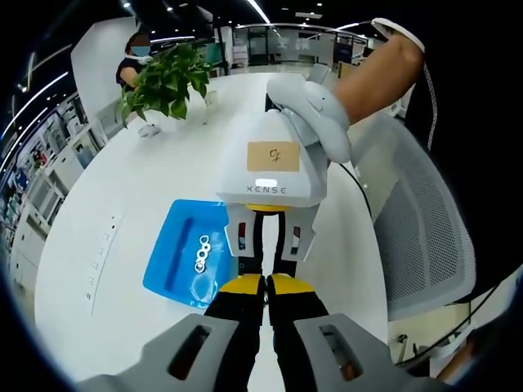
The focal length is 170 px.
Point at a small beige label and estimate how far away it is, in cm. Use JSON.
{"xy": [265, 155], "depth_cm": 8.2}
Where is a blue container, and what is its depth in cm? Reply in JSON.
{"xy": [172, 277], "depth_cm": 23.9}
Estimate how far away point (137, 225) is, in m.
0.309
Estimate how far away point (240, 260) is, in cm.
16.0
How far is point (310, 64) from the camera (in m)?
4.774
